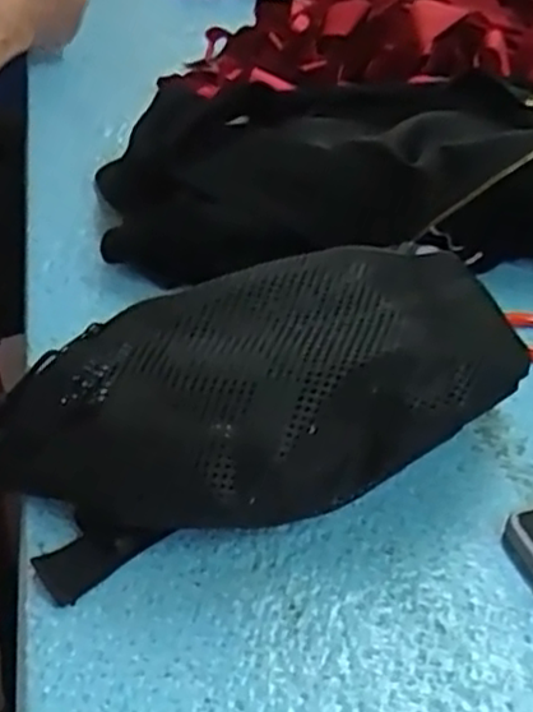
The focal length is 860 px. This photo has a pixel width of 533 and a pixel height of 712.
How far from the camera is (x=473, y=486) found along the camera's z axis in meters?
0.424

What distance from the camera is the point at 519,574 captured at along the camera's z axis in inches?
14.99

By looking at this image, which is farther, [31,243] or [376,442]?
[31,243]

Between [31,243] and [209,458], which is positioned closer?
[209,458]

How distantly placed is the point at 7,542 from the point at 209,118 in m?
0.553

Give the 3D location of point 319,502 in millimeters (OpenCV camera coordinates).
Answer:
(22, 62, 361)

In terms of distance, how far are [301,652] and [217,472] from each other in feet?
0.263

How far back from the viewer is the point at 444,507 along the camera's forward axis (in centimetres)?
41.2

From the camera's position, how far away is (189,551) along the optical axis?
0.376 meters

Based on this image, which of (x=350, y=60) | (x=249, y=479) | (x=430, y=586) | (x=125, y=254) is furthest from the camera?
(x=350, y=60)

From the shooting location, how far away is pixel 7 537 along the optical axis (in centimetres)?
91.6

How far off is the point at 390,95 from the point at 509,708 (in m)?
0.398

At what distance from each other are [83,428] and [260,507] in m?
0.083

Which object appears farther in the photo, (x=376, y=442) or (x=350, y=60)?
(x=350, y=60)

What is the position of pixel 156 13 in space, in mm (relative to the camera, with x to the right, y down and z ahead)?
(-131, -403, 1025)

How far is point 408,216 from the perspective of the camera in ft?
1.740

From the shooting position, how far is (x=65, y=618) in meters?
0.342

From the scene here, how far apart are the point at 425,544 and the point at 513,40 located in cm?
48.8

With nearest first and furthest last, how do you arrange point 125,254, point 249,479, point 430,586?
point 249,479 → point 430,586 → point 125,254

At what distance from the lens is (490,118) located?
0.579m

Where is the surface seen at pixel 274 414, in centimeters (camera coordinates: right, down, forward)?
(0.3, 2.4, 34.4)

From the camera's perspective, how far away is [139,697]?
0.318 metres

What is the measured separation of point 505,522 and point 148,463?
0.569 feet
